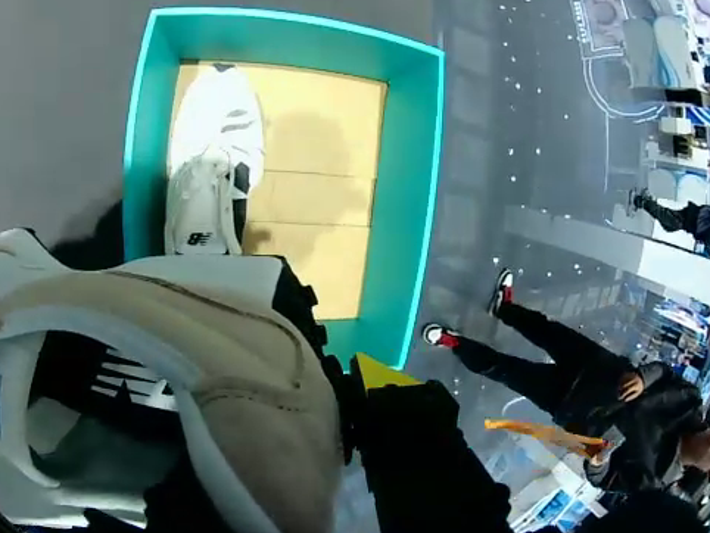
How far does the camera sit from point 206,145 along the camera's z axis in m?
0.27

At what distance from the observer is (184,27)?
199 mm

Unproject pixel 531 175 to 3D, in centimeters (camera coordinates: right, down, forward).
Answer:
(36.4, -17.6, 54.8)

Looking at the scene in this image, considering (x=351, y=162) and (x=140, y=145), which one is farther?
(x=351, y=162)

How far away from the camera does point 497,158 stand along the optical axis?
1.652 ft

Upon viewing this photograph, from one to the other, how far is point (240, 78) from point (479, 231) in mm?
455

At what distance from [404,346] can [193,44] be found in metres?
0.42

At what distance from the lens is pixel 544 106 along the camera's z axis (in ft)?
1.70

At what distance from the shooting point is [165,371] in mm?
63

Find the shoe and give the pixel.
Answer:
(143, 345)

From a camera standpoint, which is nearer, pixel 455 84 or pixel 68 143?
pixel 68 143

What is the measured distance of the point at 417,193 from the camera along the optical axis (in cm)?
33.3

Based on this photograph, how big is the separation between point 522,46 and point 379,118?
405 mm

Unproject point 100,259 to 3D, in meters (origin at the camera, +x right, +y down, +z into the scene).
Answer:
(-0.345, -0.002, 0.324)

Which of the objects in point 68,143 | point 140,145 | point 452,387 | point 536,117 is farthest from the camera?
point 452,387

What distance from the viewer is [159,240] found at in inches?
12.25

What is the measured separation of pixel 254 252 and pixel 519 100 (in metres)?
0.56

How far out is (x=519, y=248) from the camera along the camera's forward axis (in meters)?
0.59
